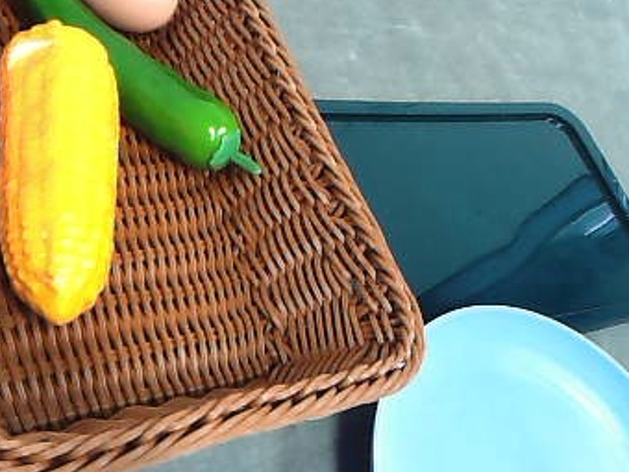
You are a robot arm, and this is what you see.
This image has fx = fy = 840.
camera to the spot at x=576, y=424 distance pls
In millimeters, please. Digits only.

448

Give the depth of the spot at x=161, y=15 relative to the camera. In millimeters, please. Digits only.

415

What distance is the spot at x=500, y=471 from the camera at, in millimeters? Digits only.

403

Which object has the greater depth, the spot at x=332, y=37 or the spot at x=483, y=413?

spot at x=332, y=37

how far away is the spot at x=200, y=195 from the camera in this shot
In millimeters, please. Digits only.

397

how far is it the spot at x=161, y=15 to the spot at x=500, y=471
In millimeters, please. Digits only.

275

